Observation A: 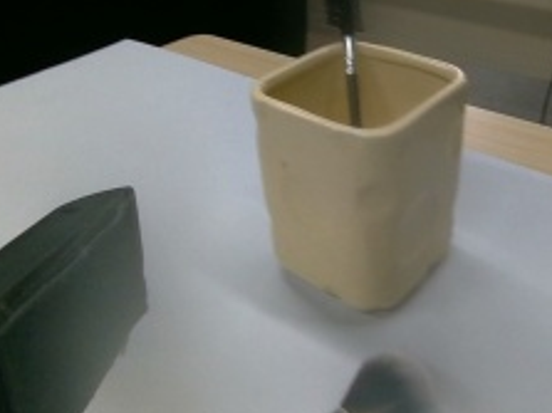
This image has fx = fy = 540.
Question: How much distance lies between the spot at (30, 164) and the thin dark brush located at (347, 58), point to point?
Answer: about 27 centimeters

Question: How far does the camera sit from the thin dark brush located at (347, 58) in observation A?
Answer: about 28 centimeters

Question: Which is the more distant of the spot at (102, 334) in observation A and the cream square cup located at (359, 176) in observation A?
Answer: the cream square cup located at (359, 176) in observation A

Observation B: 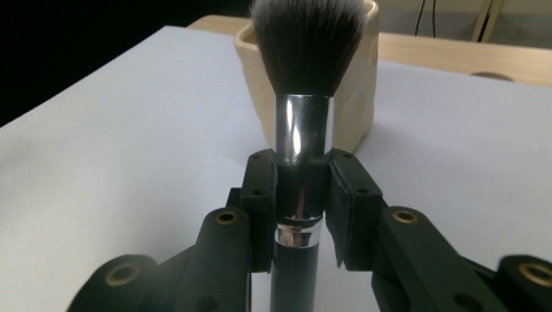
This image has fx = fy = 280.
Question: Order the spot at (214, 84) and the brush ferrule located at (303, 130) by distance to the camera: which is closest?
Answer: the brush ferrule located at (303, 130)

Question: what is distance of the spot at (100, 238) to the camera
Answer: about 24 centimeters

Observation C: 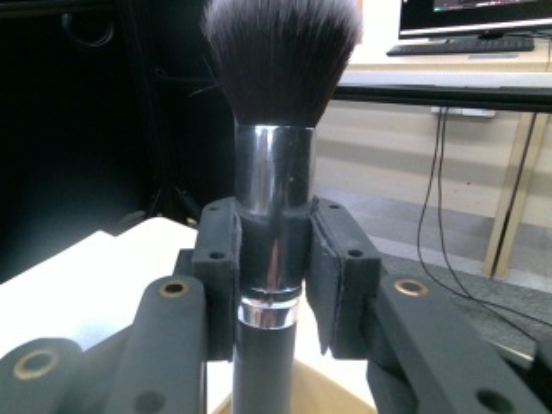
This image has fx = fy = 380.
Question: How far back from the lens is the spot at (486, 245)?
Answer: about 140 centimeters

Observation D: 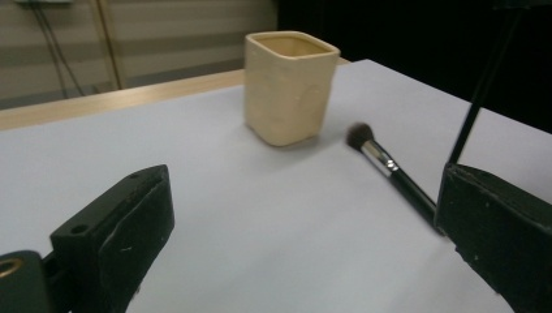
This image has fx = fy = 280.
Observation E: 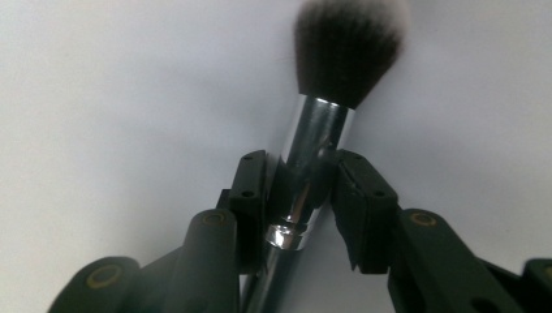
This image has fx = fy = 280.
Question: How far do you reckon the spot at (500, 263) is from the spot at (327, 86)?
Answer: about 10 centimeters

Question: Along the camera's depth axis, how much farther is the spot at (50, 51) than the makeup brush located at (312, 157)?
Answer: about 3 centimeters

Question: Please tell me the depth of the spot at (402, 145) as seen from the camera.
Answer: about 10 centimeters

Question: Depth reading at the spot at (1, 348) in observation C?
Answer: about 35 centimeters

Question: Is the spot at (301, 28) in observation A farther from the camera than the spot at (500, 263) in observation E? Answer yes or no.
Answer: yes

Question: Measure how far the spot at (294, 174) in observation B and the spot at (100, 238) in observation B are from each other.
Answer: about 24 centimeters

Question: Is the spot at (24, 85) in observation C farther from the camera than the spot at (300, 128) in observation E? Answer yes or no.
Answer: yes

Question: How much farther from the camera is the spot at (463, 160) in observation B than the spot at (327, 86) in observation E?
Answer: 14 centimeters

